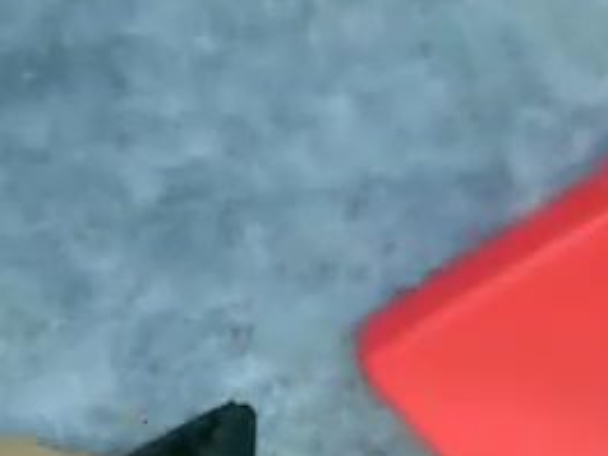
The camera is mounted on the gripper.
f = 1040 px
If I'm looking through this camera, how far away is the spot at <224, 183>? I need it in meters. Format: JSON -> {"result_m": 0.110}
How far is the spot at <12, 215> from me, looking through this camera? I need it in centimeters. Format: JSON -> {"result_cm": 11.3}
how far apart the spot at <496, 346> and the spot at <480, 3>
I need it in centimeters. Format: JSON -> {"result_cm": 3.7}
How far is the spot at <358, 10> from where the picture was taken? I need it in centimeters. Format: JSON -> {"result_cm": 10.1}
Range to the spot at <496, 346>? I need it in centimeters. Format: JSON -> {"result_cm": 11.2}
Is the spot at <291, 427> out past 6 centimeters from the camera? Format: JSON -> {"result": true}
